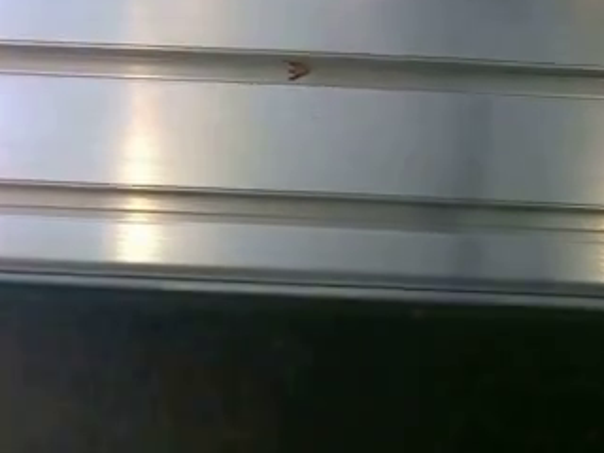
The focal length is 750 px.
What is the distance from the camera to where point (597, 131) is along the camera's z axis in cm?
21.2

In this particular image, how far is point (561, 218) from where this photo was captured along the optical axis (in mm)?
207

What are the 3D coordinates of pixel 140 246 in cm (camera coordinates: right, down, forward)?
(-4.5, 0.6, 21.2)

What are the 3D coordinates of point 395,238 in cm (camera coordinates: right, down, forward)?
(2.6, 0.4, 20.9)

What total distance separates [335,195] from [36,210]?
0.084m

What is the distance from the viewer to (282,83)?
220 mm

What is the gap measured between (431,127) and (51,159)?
0.355 ft

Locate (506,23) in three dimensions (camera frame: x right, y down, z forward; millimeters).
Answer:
(59, -58, 216)

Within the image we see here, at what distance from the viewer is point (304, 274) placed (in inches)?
8.23

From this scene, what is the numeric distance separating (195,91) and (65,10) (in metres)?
0.044

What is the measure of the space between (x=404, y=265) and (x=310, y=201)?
3.2cm

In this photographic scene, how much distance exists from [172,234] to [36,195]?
0.041 meters

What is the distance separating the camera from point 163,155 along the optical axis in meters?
0.217

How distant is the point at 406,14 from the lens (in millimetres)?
218

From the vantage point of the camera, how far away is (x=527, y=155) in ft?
0.694

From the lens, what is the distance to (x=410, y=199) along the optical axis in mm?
211

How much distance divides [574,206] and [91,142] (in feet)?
0.453

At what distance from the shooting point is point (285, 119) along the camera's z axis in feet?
0.711
